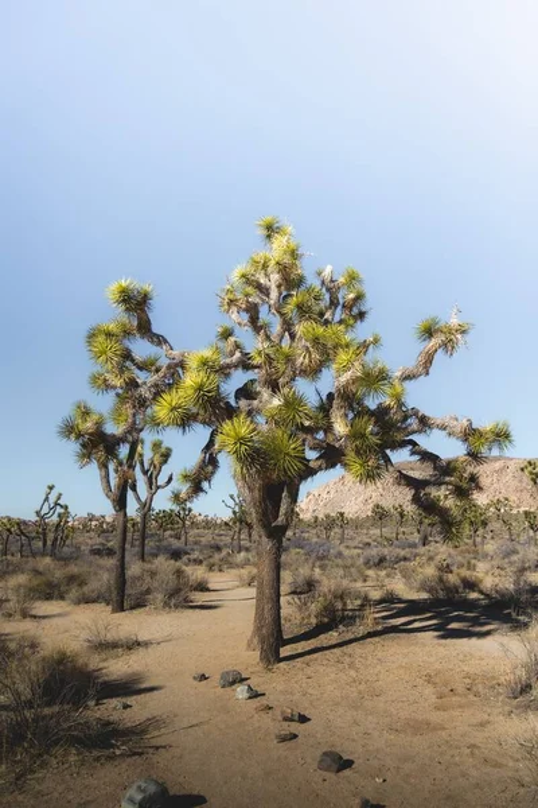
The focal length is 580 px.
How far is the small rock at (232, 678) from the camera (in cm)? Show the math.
Endpoints: (219, 679), (243, 679)
True size ~ 34.4 cm
Size in the image = 243 - 219 = 24 px
Depth = focal length * true size / size in the image = 580 * 34.4 / 24 = 831.3 cm
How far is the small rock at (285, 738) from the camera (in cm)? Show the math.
Endpoints: (275, 739), (297, 734)
True size ~ 23.5 cm
Size in the image = sqrt((297 - 275)**2 + (739 - 734)**2) = 23 px
Depth = focal length * true size / size in the image = 580 * 23.5 / 23 = 592.6 cm
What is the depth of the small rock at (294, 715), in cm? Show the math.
Endpoints: (280, 714), (308, 718)
True size ~ 32.2 cm
Size in the image = sqrt((308 - 280)**2 + (718 - 714)**2) = 28 px
Depth = focal length * true size / size in the image = 580 * 32.2 / 28 = 667.0 cm
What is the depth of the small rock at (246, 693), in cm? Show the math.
Endpoints: (235, 692), (259, 692)
True size ~ 31.3 cm
Size in the image = 259 - 235 = 24 px
Depth = focal length * true size / size in the image = 580 * 31.3 / 24 = 756.4 cm
